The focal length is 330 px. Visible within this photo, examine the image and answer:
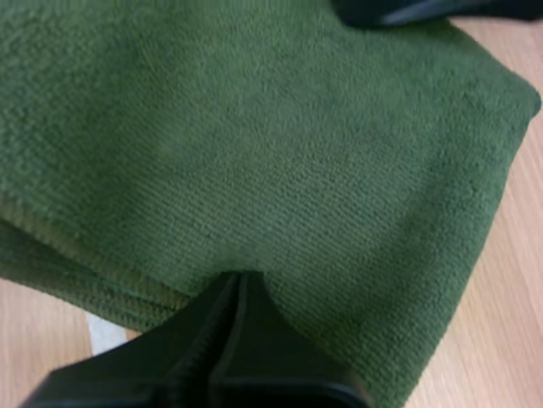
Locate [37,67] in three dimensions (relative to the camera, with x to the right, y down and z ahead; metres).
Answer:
(-0.076, -0.042, 0.103)

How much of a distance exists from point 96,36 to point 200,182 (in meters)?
0.062

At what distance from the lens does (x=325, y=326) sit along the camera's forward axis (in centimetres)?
11.4

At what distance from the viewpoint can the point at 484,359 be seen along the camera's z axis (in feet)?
0.523

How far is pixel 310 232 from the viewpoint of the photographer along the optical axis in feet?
0.402

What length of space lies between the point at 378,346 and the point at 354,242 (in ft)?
0.121

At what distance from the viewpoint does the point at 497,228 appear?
17.5 cm

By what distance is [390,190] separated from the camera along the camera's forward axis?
13.5 cm

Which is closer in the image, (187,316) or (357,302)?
(187,316)

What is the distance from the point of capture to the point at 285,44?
5.60 inches

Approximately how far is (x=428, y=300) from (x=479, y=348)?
6.7 cm

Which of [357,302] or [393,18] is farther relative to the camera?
[393,18]

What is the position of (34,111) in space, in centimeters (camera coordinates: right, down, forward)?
(-7.5, -2.8, 10.1)

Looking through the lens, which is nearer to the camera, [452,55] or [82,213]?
[82,213]

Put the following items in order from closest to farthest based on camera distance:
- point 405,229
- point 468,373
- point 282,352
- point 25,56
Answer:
point 282,352
point 25,56
point 405,229
point 468,373

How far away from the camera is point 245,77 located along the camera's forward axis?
0.441 ft

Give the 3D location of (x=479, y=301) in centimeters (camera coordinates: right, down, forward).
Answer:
(10.2, 5.0, 16.5)

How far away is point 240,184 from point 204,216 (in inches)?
0.69

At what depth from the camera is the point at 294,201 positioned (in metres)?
0.124

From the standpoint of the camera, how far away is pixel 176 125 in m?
0.124

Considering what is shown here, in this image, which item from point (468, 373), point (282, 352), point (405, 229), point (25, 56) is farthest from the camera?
point (468, 373)

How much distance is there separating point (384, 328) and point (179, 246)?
7.8cm
